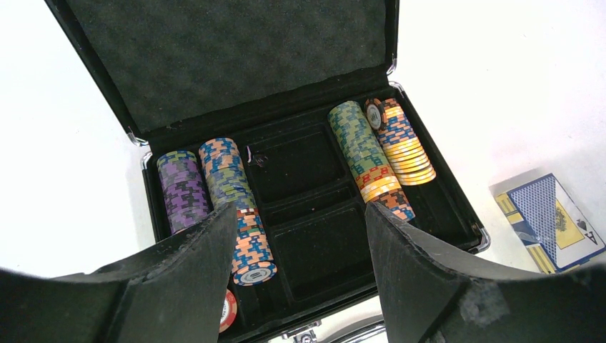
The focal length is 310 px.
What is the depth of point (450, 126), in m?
0.381
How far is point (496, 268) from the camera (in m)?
0.070
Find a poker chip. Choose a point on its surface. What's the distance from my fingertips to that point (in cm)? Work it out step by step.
Where the fingertips would meet: pixel (301, 209), depth ~ 14.9 cm
Poker chip: pixel (219, 155), depth ~ 30.5 cm
Forward = object depth - fingertip depth = 30.5 - 14.9 = 15.6 cm
Right of the fingertips ~ -8.3 cm
Down from the fingertips ~ -3.5 cm
Distance = sqrt(forward**2 + right**2 + down**2) = sqrt(15.6**2 + (-8.3)**2 + (-3.5)**2) = 18.0 cm
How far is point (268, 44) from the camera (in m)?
0.307
